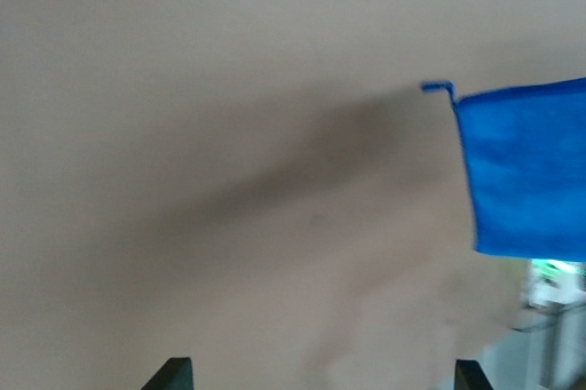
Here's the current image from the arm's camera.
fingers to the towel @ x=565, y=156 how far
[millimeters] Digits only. 342
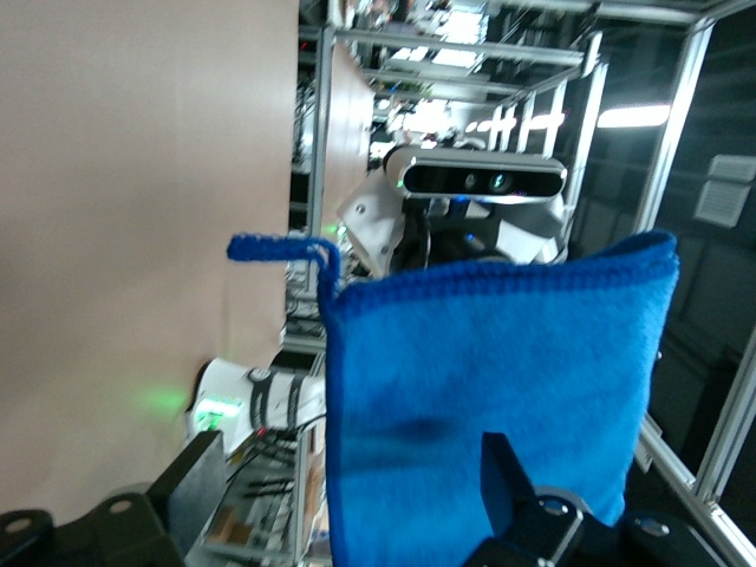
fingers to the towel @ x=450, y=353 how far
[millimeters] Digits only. 52
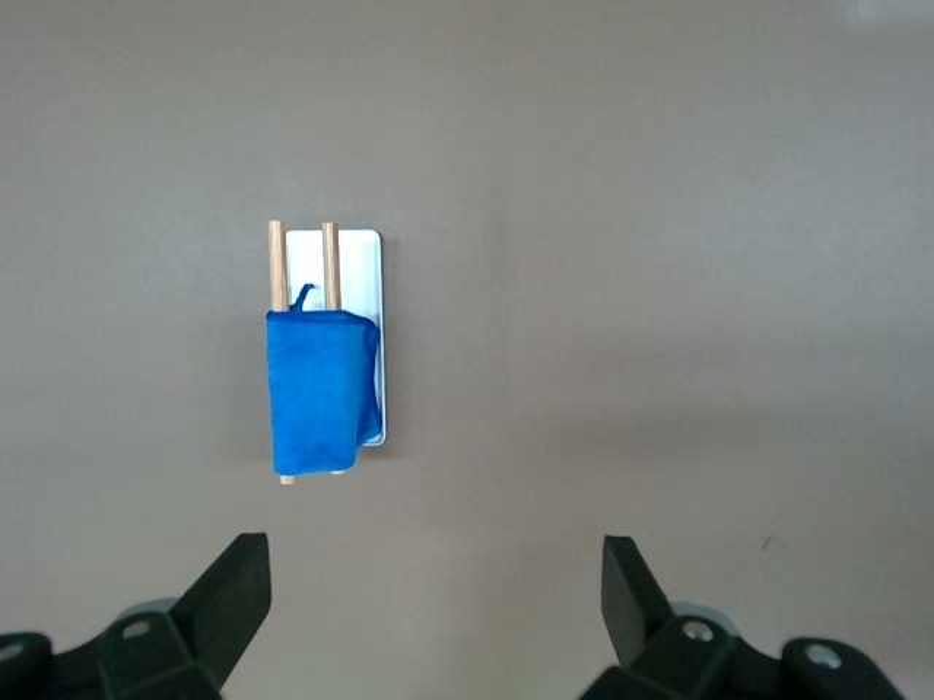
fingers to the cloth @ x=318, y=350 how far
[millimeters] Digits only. 387
